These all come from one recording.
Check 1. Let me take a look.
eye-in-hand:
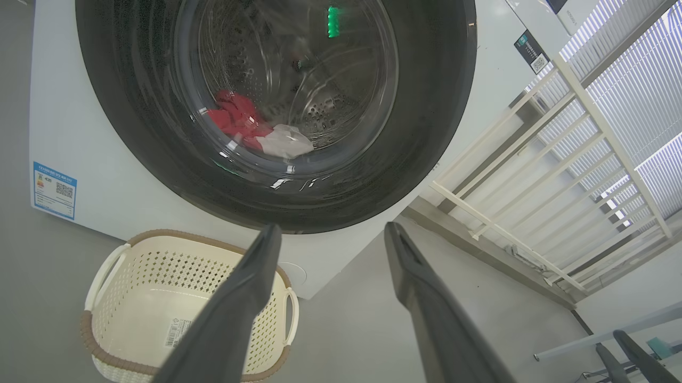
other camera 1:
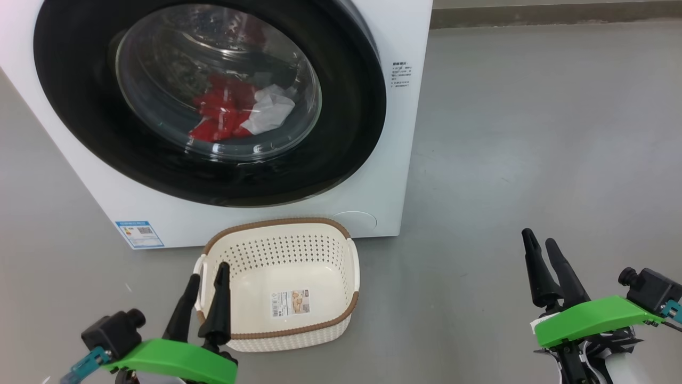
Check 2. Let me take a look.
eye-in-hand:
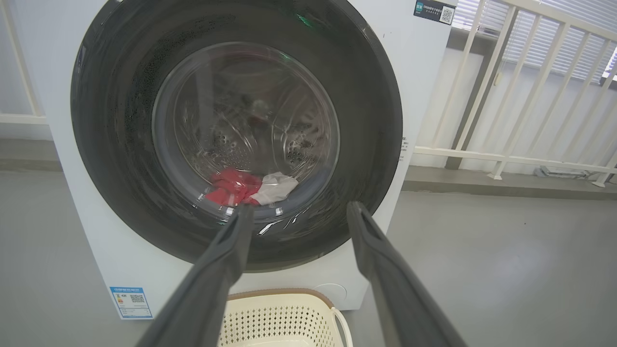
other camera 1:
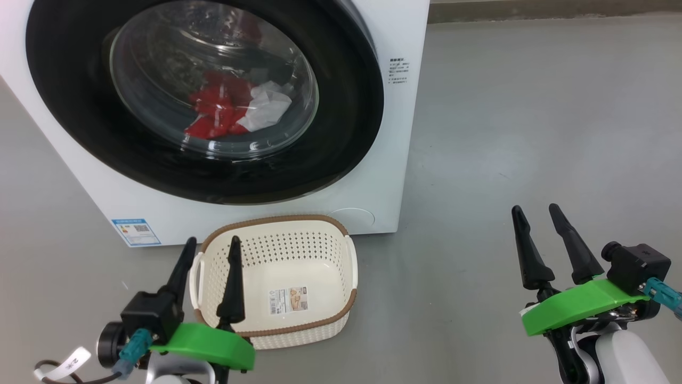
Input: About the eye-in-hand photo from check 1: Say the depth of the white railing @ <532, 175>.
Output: About 155.3cm from the camera.
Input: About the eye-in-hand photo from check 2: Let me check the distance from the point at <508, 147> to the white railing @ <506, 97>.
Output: Roughly 34.1cm.
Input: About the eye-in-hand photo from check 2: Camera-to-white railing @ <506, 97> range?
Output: 133.3cm.
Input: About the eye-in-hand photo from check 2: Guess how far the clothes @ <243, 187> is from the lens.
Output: That's 47.4cm.
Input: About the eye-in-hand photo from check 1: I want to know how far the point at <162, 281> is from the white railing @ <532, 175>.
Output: 186.7cm
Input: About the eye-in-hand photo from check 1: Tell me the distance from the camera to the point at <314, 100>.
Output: I'd estimate 43.3cm.
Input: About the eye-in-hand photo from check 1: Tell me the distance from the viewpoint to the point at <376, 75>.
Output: About 36.3cm.
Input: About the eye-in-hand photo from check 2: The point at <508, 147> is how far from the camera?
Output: Close to 147.1cm.
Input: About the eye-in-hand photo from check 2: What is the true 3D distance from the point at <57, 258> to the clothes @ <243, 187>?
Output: About 66.7cm.
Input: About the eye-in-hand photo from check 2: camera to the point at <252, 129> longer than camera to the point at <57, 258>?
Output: No
